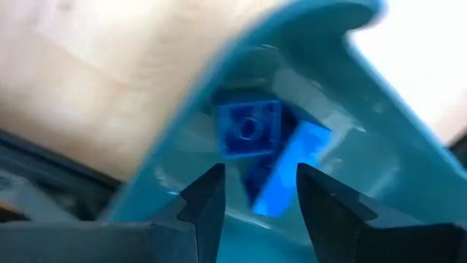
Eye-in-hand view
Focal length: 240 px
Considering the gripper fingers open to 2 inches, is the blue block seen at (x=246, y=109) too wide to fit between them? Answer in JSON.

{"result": false}

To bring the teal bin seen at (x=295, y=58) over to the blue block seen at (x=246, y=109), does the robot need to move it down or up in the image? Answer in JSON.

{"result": "down"}

